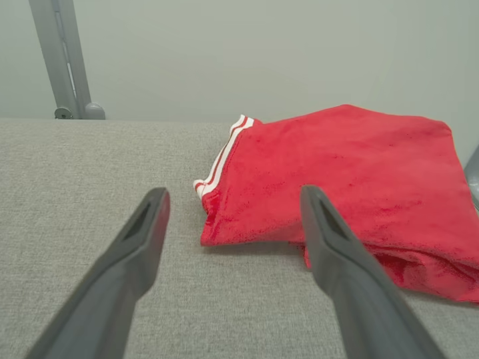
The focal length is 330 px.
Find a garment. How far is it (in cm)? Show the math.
Pixel: (378, 158)
Edges: (216, 160), (477, 217)
Span in the image = sqrt((477 - 216)^2 + (217 - 160)^2) = 267 px
Real span: about 20.3 cm
Depth = focal length * real span / span in the image = 330 * 20.3 / 267 = 25.1 cm
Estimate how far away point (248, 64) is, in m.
0.62
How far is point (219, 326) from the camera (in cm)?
20.6
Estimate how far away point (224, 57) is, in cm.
60.9
